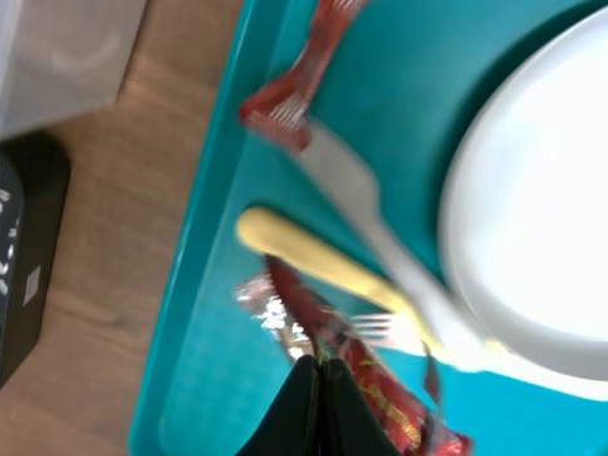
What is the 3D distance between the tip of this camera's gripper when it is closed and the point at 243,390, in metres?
0.202

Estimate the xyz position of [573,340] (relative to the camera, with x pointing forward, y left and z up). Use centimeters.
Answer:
(21.9, -14.8, -6.2)

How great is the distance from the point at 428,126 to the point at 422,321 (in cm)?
9.7

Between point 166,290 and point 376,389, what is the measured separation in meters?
0.156

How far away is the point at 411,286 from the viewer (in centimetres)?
20.4

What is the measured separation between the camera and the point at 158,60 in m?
0.205

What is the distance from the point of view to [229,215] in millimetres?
229

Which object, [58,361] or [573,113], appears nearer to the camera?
[573,113]

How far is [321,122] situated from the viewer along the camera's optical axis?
20.0 centimetres

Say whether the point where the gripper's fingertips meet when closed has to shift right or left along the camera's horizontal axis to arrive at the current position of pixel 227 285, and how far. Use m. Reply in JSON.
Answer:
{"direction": "left", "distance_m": 0.049}

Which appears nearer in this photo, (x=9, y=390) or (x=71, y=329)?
(x=71, y=329)

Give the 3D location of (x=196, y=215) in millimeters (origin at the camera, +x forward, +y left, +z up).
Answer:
(220, 56, 6)

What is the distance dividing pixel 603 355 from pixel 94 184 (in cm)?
29.8

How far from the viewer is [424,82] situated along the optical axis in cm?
18.6

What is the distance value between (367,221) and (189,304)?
0.404 ft

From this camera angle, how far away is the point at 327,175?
8.03 inches

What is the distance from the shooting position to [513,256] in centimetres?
20.7

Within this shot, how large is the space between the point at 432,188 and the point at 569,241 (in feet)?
0.244

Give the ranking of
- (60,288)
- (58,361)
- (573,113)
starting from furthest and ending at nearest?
(58,361)
(60,288)
(573,113)

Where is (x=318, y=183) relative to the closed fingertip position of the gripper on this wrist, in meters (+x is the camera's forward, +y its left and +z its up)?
(0.114, -0.004, 0.057)

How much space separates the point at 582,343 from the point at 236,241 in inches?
7.87

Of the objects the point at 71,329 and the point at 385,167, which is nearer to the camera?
the point at 385,167

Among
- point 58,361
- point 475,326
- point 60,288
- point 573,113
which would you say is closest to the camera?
point 573,113

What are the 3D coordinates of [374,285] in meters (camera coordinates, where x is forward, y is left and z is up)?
(0.219, -0.038, -0.031)

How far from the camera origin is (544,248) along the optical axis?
20.4 cm

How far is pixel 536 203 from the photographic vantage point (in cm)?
19.6

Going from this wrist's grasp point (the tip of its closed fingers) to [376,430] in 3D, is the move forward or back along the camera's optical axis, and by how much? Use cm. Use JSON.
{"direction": "back", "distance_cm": 3.4}
